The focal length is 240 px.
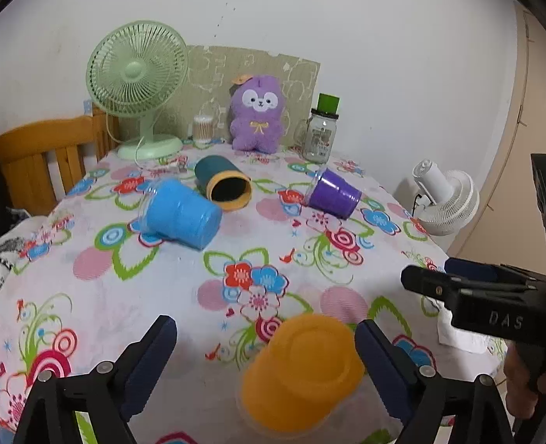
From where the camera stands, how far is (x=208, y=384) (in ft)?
0.485

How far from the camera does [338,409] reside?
0.143 metres

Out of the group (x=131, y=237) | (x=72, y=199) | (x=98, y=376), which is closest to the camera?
(x=98, y=376)

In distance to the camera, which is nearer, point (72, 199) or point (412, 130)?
point (72, 199)

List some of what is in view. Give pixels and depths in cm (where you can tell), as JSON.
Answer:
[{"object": "orange cup", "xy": [303, 374], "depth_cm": 9.9}, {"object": "blue cup", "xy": [180, 214], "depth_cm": 24.7}, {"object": "green fan", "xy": [137, 85], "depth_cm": 36.4}, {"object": "wooden chair", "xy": [41, 155]}, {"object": "purple cup", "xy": [334, 194], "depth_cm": 37.0}]

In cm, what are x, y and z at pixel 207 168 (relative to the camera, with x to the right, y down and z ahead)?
(-10.1, -8.6, 35.9)

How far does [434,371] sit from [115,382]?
113 millimetres

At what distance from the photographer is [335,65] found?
1.985 ft

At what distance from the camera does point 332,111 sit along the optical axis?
55.5cm

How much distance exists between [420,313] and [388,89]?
0.745 meters

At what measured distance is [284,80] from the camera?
613 millimetres

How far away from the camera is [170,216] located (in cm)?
24.6

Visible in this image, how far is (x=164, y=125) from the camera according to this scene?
61.2 cm

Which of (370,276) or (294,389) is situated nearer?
(294,389)

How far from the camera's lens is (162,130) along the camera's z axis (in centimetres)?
61.8

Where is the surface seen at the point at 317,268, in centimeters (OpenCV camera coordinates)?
(5.4, 5.5, 28.1)

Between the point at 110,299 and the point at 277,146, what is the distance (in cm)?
54.8
